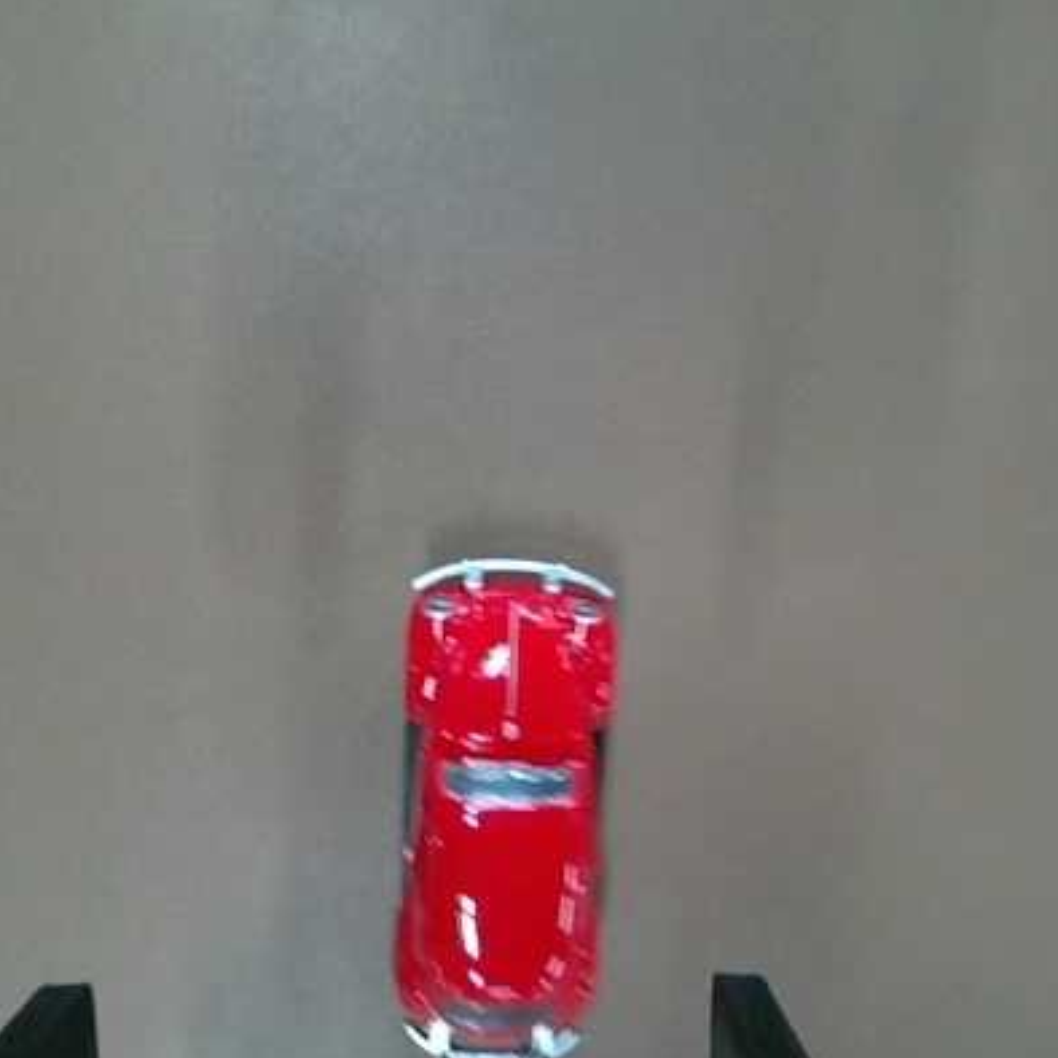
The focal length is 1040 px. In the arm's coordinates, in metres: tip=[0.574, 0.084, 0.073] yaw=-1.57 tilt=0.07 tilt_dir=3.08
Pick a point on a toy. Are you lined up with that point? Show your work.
Toy: at (506, 812)
Going straight down, the gripper lands at: (427, 865)
Gap right in the image ~ 0.016 m
Gap up in the image ~ 0.012 m
Image right, in the arm's axes = (cos(yaw), sin(yaw)) = (cos(-1.57), sin(-1.57)) = (0.001, -1.000)
Image up, in the arm's axes = (-sin(yaw), cos(yaw)) = (1.000, 0.001)
Move = gap right * image right + gap up * image up = 0.016 * (0.001, -1.000) + 0.012 * (1.000, 0.001) = (0.012, -0.016) m
Target = tip + move = (0.574, 0.084) + (0.012, -0.016) = (0.586, 0.068) m
Length of the move = sqrt(0.012**2 + (-0.016)**2) = 0.02000 m
Lined up (within 0.02 m)? 0.02000 >= 0.02, so no
